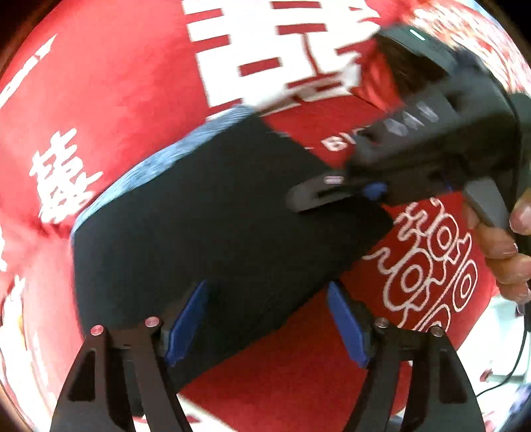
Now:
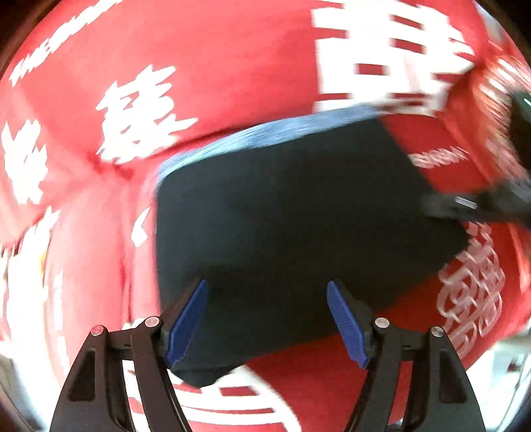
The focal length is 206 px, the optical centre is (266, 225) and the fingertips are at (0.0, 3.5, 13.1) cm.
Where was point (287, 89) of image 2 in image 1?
[174, 114]
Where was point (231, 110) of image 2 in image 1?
[128, 152]
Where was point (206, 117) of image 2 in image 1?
[109, 168]
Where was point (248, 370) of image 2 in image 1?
[185, 398]
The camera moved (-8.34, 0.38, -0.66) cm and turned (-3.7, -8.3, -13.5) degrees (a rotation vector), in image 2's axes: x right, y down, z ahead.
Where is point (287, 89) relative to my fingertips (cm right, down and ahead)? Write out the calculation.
Same point in image 1: (174, 114)
Lens distortion: too large to triangulate
Depth ≈ 24.5 cm
Right of the camera ≈ 3.0 cm
Down from the camera ≈ -19.2 cm
From the fingertips = (right, down, depth) − fingertips = (3.0, -19.2, 24.5) − (0.0, 3.5, 13.1) = (3.0, -22.7, 11.4) cm
Between the fingers? no
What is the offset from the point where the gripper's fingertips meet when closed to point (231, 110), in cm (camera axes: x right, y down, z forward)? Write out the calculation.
Same point in image 1: (128, 152)
Lens distortion: too large to triangulate
Depth ≈ 26.3 cm
Right of the camera ≈ -5.0 cm
Down from the camera ≈ -16.8 cm
From the fingertips = (right, down, depth) − fingertips = (-5.0, -16.8, 26.3) − (0.0, 3.5, 13.1) = (-5.0, -20.3, 13.2) cm
Between the fingers? no
